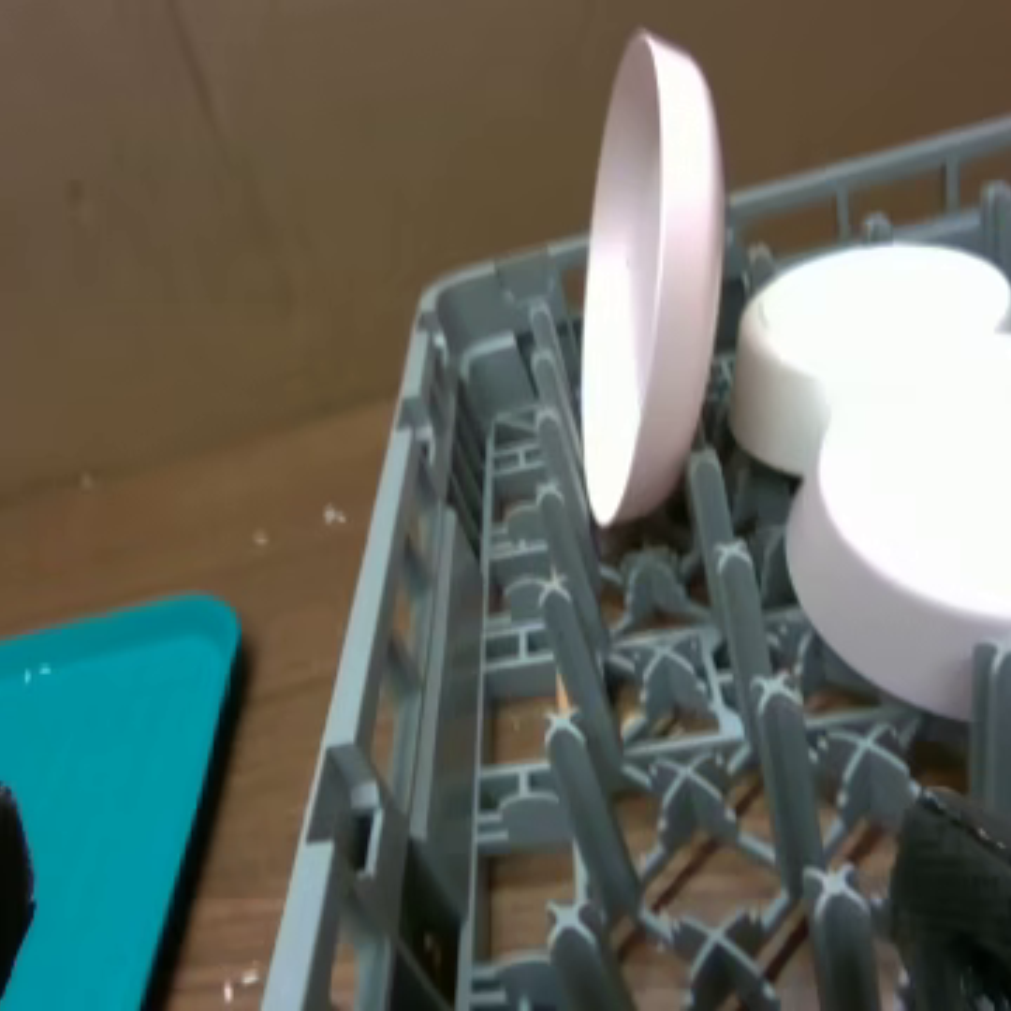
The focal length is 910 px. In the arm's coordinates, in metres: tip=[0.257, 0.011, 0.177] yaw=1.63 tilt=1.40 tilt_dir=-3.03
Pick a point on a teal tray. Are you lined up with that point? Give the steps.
Teal tray: at (77, 711)
Going straight down, the gripper lands: below the image
Error right in the image ≈ -0.257 m
Error up in the image ≈ 0.250 m
Image right, in the arm's axes = (cos(yaw), sin(yaw)) = (cos(1.63), sin(1.63)) = (-0.059, 0.998)
Image up, in the arm's axes = (-sin(yaw), cos(yaw)) = (-0.998, -0.059)
Move = error right * image right + error up * image up = -0.257 * (-0.059, 0.998) + 0.250 * (-0.998, -0.059) = (-0.234, -0.271) m
Goal = tip + move = (0.257, 0.011) + (-0.234, -0.271) = (0.023, -0.260) m
Distance to move = sqrt((-0.234)^2 + (-0.271)^2) = 0.358 m
Lined up (within 0.02 m)? 0.358 >= 0.02, so no
